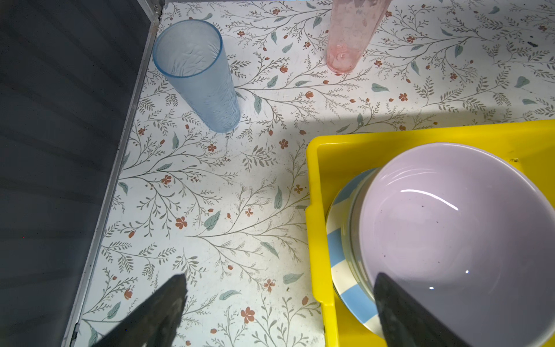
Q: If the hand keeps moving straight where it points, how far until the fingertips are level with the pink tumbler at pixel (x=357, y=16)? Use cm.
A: 27.3 centimetres
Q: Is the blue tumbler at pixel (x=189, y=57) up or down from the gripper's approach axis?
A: up
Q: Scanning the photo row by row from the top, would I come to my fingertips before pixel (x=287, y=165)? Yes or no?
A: no
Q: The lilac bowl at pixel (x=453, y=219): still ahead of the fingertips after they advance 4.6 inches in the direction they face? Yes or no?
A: no
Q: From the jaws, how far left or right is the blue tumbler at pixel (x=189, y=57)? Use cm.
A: 12.2 centimetres to the left
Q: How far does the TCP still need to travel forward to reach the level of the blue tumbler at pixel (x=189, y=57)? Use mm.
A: 259 millimetres
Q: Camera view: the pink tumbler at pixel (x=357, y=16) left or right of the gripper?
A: right
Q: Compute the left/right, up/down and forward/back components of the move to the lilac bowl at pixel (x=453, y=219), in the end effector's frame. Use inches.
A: 6.6 inches to the right, 1.2 inches down, 3.3 inches forward
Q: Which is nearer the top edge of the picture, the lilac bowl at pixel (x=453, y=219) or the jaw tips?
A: the lilac bowl at pixel (x=453, y=219)
